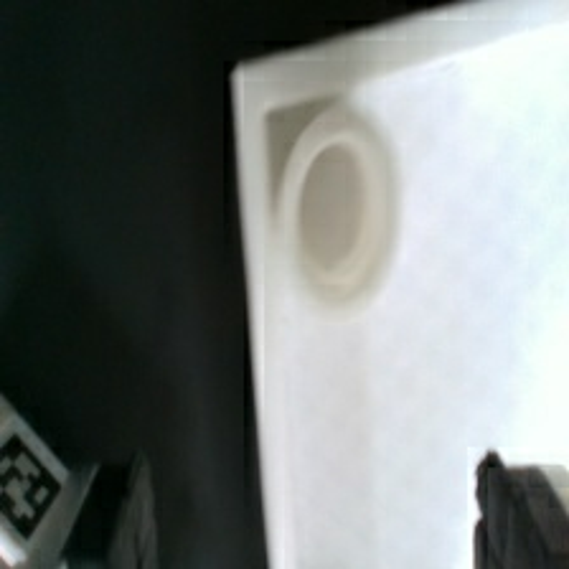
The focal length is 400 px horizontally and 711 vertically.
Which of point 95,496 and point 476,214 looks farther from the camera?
point 476,214

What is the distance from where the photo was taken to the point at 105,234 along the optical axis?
136 millimetres

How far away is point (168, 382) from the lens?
0.466ft

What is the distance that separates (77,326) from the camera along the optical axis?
0.459ft

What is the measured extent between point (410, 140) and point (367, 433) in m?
0.058

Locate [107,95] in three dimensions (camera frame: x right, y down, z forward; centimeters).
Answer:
(-5.8, -3.4, 13.0)

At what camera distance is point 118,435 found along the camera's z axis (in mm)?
145

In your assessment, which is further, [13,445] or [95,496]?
[13,445]

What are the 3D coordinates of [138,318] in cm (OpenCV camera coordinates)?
(-5.2, 0.8, 13.9)

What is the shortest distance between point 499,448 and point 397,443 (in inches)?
1.39

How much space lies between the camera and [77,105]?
5.15 inches

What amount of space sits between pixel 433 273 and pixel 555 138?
0.044 metres

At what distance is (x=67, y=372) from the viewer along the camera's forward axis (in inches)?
5.59

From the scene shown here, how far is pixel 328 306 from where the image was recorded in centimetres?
13.5

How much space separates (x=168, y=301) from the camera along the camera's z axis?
0.453 ft

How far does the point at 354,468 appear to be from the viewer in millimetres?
144

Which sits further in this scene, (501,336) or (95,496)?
(501,336)

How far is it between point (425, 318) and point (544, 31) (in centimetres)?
6.2

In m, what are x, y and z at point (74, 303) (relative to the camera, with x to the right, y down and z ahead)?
(-0.074, 0.005, 0.139)

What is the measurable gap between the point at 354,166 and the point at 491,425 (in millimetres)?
70

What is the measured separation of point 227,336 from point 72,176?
2.33 inches
